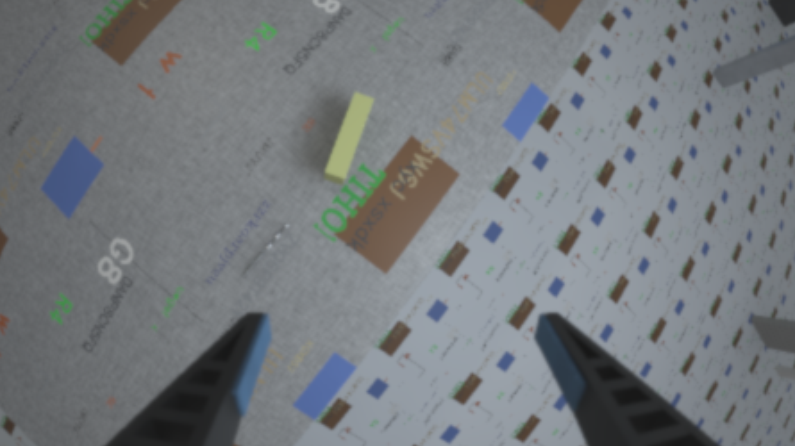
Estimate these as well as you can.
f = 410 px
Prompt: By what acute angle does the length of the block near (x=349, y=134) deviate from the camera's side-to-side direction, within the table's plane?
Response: Roughly 71 deg.

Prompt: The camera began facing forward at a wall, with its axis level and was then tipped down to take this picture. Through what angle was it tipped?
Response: Roughly 79 deg.

